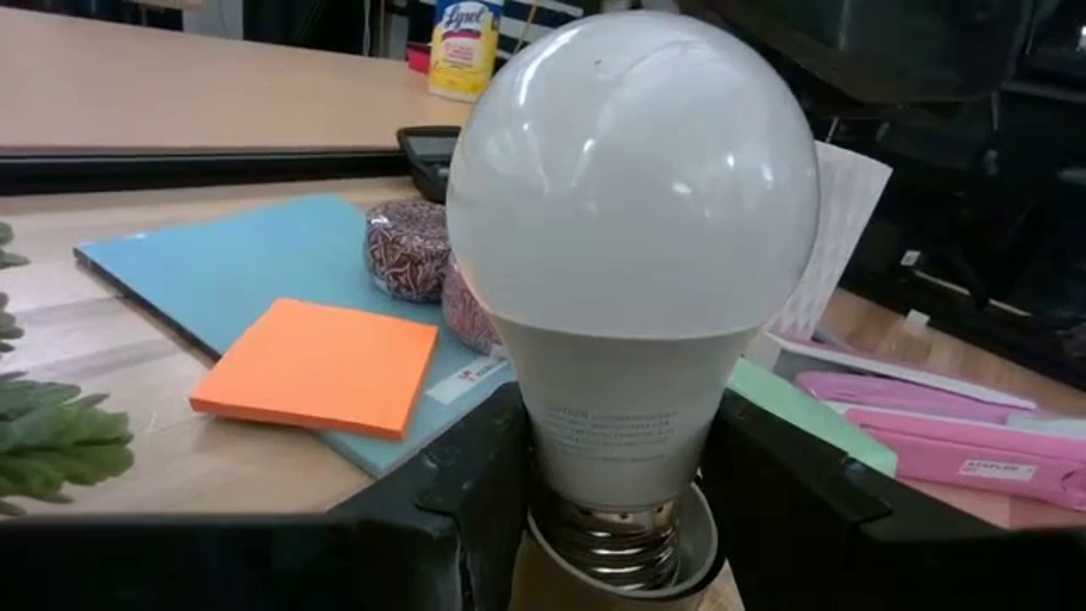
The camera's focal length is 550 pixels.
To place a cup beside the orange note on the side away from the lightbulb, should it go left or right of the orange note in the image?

left

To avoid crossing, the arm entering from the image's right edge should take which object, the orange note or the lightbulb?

the lightbulb

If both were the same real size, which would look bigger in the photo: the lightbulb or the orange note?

the lightbulb

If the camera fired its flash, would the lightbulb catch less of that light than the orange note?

no

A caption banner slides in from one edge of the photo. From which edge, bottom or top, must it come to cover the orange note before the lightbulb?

bottom

